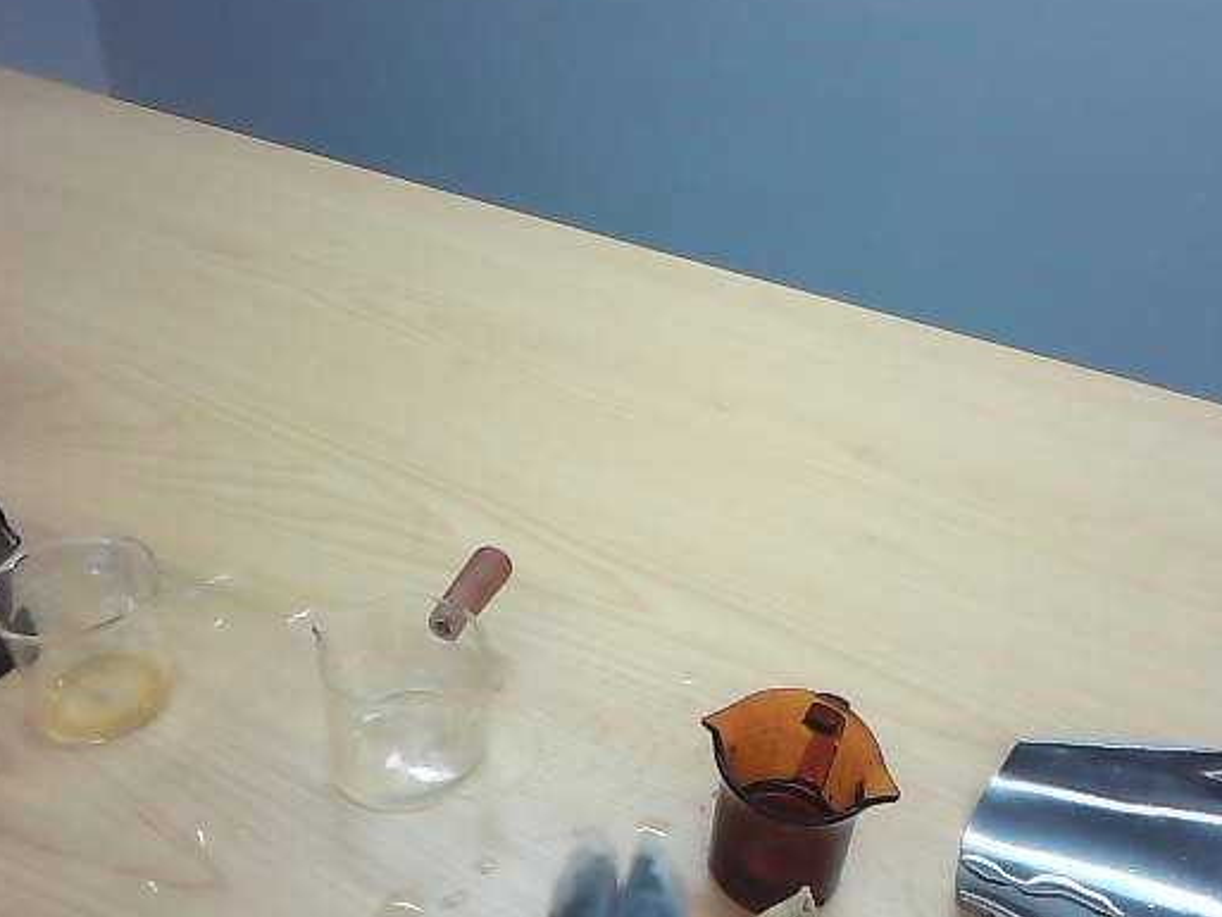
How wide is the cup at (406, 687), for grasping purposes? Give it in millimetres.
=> Probably around 68 mm.
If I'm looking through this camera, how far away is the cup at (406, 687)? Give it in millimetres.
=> I'd estimate 465 mm.
